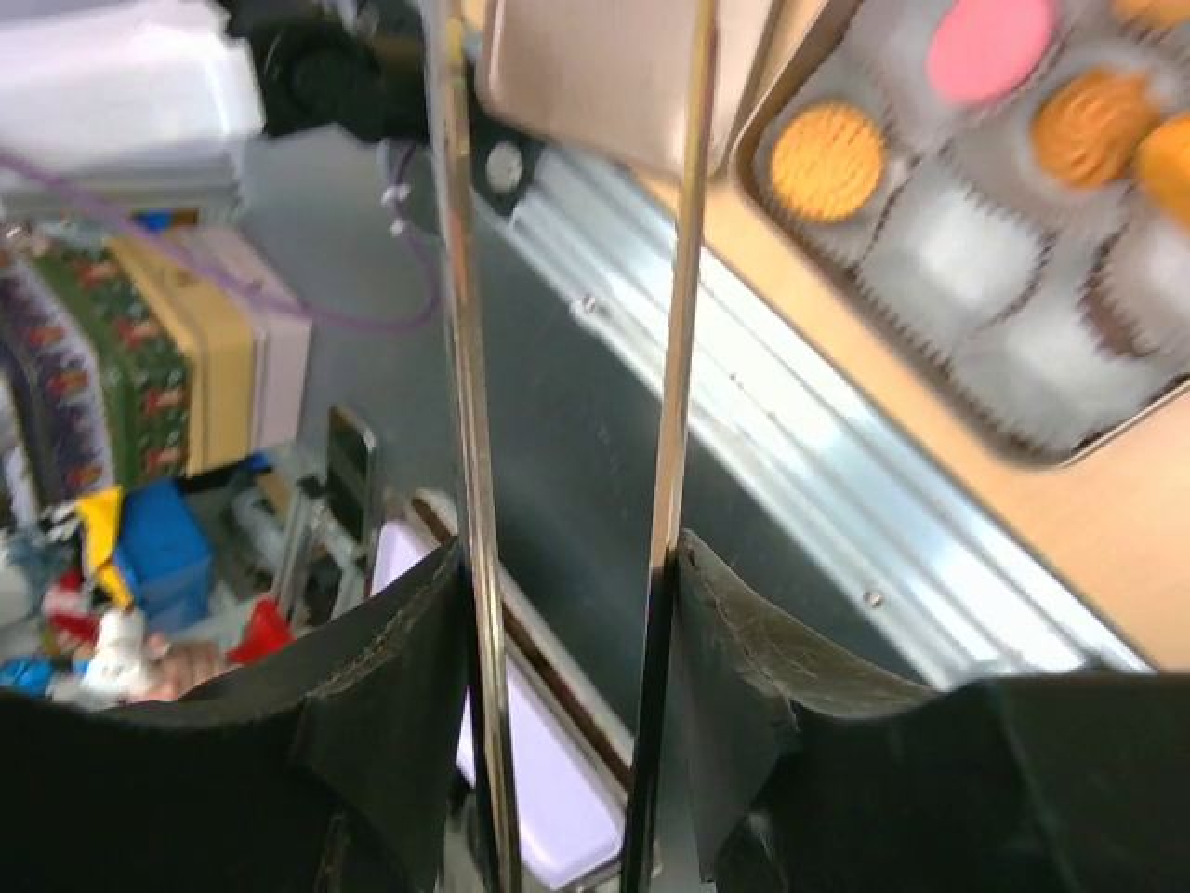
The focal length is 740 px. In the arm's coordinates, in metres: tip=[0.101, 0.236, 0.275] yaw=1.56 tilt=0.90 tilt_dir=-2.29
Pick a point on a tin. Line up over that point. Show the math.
Tin: at (876, 317)
Going straight down, the gripper lands at: (959, 365)
Gap right in the image ≈ -0.031 m
Gap up in the image ≈ 0.018 m
Image right, in the arm's axes = (cos(yaw), sin(yaw)) = (cos(1.56), sin(1.56)) = (0.011, 1.000)
Image up, in the arm's axes = (-sin(yaw), cos(yaw)) = (-1.000, 0.011)
Move = gap right * image right + gap up * image up = -0.031 * (0.011, 1.000) + 0.018 * (-1.000, 0.011) = (-0.018, -0.031) m
Target = tip + move = (0.101, 0.236) + (-0.018, -0.031) = (0.083, 0.205) m
Distance to move = sqrt((-0.018)^2 + (-0.031)^2) = 0.036 m
Already lined up (within 0.02 m)? 0.036 >= 0.02, so no
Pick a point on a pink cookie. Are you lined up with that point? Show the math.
Pink cookie: at (988, 45)
Going straight down, the gripper lands at: (959, 365)
Gap right in the image ≈ -0.005 m (measured parallel to the ground, though from here the point appears right of the landing spot)
Gap up in the image ≈ 0.118 m
Image right, in the arm's axes = (cos(yaw), sin(yaw)) = (cos(1.56), sin(1.56)) = (0.011, 1.000)
Image up, in the arm's axes = (-sin(yaw), cos(yaw)) = (-1.000, 0.011)
Move = gap right * image right + gap up * image up = -0.005 * (0.011, 1.000) + 0.118 * (-1.000, 0.011) = (-0.118, -0.004) m
Target = tip + move = (0.101, 0.236) + (-0.118, -0.004) = (-0.017, 0.232) m
Distance to move = sqrt((-0.118)^2 + (-0.004)^2) = 0.118 m
Lined up (within 0.02 m)? 0.118 >= 0.02, so no
